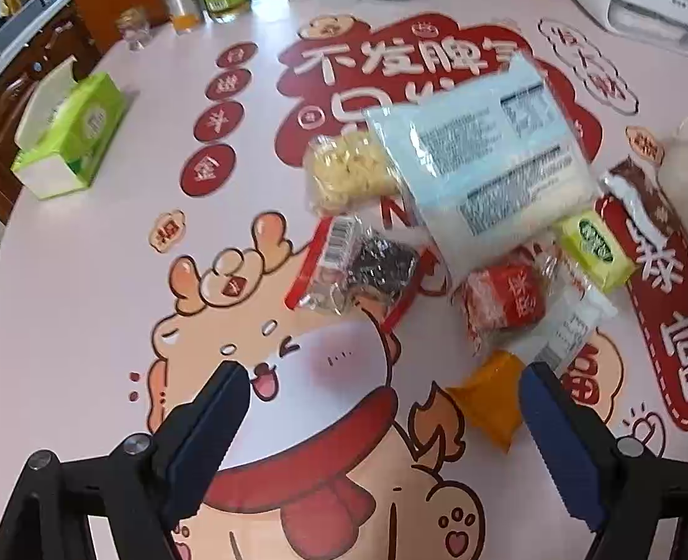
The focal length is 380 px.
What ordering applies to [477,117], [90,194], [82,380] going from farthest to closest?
[90,194]
[82,380]
[477,117]

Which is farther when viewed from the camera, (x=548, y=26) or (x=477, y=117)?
(x=548, y=26)

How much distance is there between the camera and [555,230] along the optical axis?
244 mm

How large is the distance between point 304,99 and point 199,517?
0.363 m

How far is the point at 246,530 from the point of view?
19.1 cm

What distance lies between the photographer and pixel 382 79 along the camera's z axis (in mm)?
348

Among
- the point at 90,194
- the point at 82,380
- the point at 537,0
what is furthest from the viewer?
the point at 537,0

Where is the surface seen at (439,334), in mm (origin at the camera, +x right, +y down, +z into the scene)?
(59, 34, 232)

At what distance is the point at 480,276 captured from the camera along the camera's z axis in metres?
0.211

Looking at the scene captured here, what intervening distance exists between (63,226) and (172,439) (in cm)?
35.9

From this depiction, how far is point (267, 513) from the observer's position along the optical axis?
195 millimetres

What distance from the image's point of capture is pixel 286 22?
17.11 inches

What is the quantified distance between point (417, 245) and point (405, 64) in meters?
0.229

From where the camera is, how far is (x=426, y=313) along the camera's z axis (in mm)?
239

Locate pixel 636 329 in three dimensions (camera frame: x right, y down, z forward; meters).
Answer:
(0.206, 0.038, 0.212)

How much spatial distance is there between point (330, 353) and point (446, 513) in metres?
0.121

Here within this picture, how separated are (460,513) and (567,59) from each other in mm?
486

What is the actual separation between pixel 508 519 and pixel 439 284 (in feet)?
0.520

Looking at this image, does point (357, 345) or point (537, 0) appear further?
point (537, 0)

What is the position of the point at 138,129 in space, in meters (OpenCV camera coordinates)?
(-0.237, -0.165, 0.364)

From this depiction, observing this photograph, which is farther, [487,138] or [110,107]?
[110,107]

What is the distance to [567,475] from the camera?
7.1cm

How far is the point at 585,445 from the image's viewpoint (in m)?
0.067
